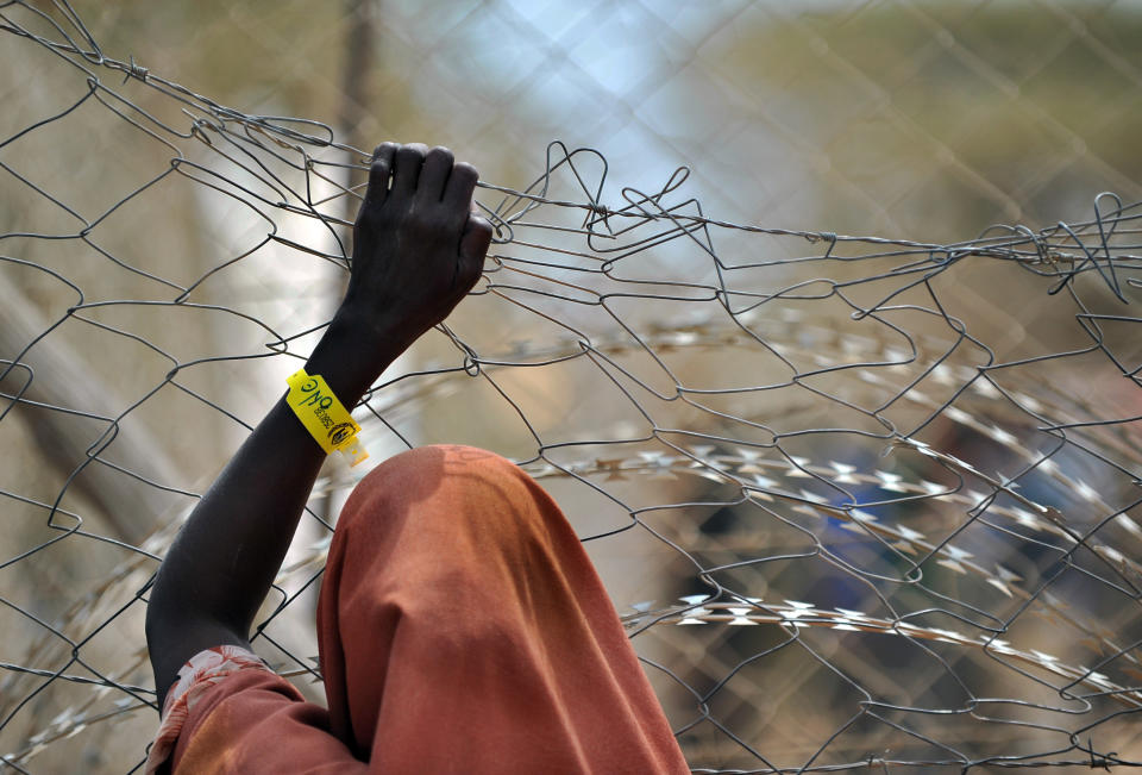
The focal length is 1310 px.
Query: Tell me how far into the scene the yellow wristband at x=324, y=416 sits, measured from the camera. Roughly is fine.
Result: 28 inches
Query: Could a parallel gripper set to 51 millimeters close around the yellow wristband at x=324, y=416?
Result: yes
